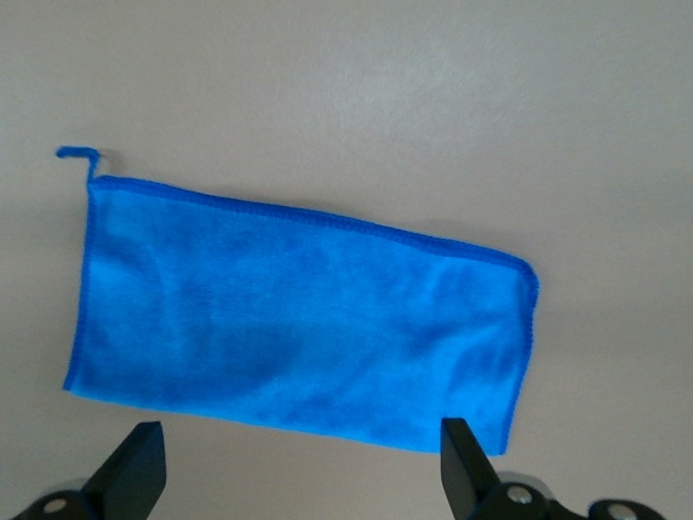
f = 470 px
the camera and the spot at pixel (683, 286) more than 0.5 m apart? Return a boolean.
false
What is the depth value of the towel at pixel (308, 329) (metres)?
0.301 m
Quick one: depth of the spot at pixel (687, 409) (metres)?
0.323 m
